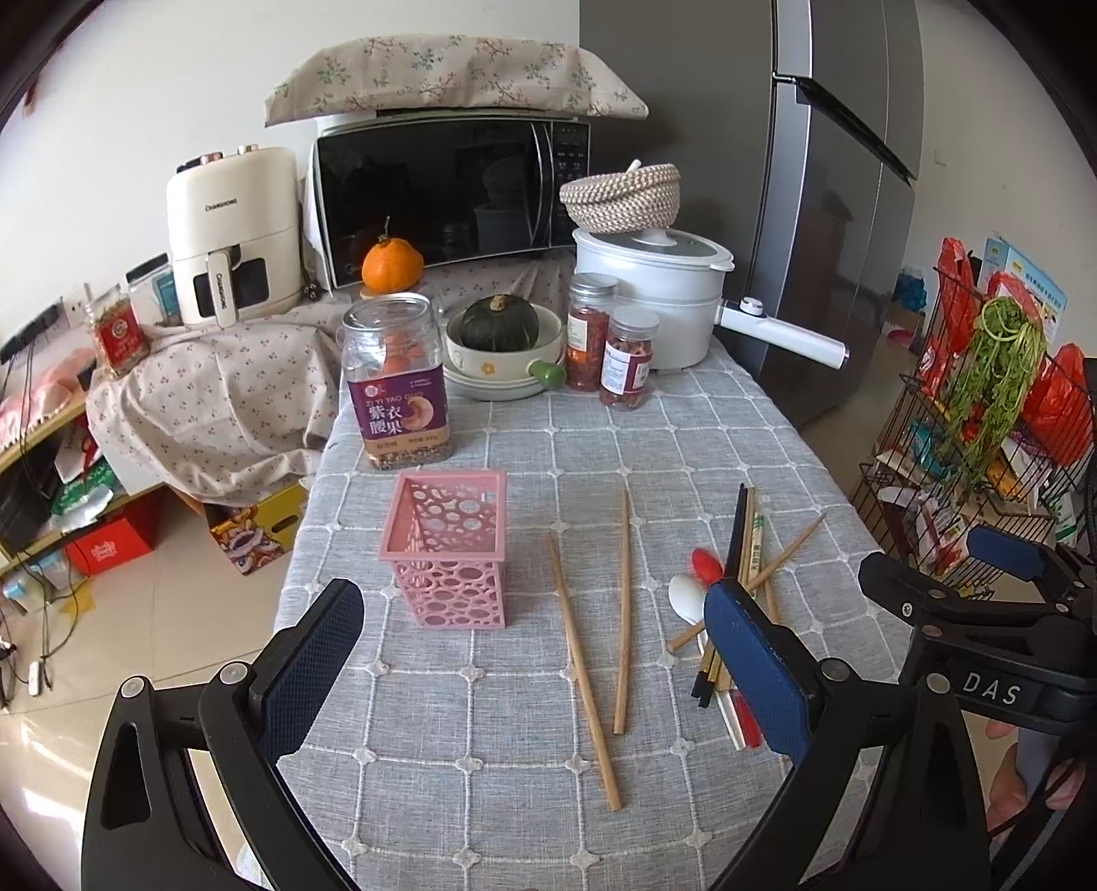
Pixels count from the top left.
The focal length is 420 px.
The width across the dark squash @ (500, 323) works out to 97 millimeters.
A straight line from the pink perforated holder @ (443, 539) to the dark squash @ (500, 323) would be 280 millimeters long.
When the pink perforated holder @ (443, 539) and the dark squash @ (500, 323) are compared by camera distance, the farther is the dark squash.
